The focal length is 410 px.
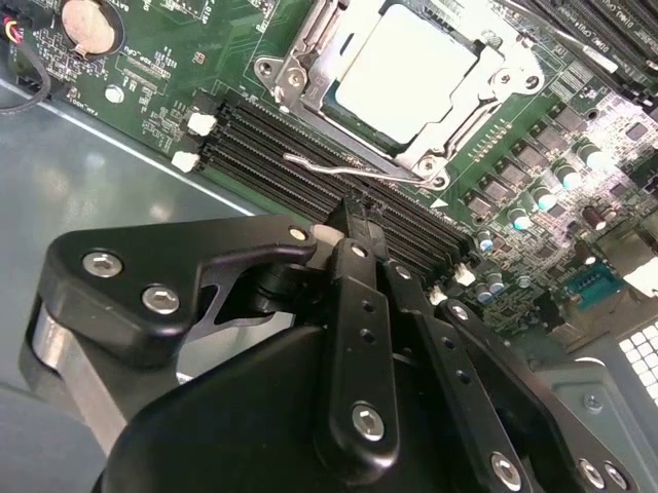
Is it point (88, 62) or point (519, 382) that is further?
point (88, 62)

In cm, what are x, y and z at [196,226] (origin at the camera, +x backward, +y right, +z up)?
(-9.2, -2.9, 0.4)

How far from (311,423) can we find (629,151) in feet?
0.630

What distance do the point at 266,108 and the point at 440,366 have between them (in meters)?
0.137

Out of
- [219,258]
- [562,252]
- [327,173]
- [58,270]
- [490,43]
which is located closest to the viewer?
[58,270]

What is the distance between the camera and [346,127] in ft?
0.591

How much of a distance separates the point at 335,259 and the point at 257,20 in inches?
4.19

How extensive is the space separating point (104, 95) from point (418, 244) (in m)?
0.167

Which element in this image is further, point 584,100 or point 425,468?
point 584,100

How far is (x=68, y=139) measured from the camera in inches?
6.81

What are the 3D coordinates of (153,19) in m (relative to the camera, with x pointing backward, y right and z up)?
(-0.160, -0.069, 0.089)

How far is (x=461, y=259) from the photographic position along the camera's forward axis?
0.211m

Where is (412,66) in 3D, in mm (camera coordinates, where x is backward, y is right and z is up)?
(-157, 33, 69)

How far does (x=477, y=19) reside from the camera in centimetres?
15.1

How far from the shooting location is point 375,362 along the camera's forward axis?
0.249 ft

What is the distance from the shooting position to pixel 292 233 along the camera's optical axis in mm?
110

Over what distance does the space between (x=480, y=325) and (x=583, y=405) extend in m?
0.112

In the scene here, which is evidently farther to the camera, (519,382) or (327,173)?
(327,173)

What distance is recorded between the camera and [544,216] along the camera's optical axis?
7.99 inches

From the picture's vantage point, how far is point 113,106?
18.3 cm

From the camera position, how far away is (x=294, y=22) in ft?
0.516

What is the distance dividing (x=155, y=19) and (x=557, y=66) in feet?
0.526

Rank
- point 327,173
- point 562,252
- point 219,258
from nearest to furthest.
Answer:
point 219,258 → point 327,173 → point 562,252
